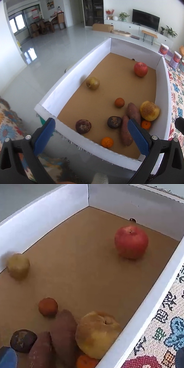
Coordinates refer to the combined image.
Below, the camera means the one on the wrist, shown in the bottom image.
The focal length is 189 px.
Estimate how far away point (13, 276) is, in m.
0.338
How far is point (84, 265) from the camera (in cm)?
36.4
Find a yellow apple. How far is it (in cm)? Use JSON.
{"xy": [98, 334], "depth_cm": 21.7}
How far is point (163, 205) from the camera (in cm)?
35.6
